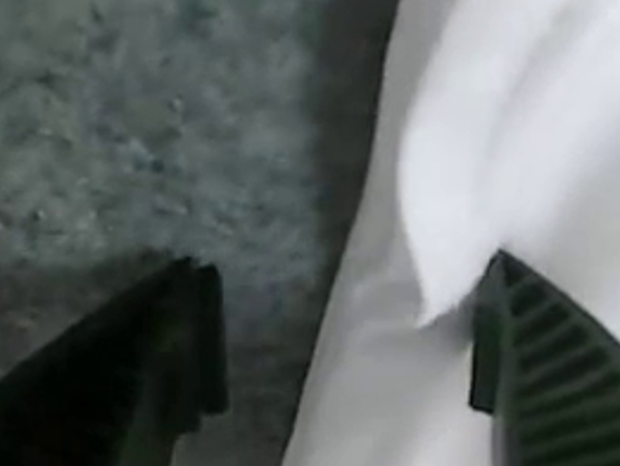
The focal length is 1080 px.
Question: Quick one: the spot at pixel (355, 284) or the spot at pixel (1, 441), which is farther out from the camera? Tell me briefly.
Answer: The spot at pixel (355, 284) is further away.

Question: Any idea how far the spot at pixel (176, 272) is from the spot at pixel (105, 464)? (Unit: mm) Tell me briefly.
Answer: Straight line: 28 mm.

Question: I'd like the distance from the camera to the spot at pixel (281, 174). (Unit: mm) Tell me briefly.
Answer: Maybe 117 mm.

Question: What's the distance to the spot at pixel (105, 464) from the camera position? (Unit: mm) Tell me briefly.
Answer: About 99 mm.

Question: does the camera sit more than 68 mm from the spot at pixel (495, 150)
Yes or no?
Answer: Yes

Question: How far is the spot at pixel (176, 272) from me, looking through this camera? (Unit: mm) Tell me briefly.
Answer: It's roughly 121 mm from the lens.

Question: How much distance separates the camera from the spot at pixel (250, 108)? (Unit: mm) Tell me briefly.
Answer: Its depth is about 112 mm.

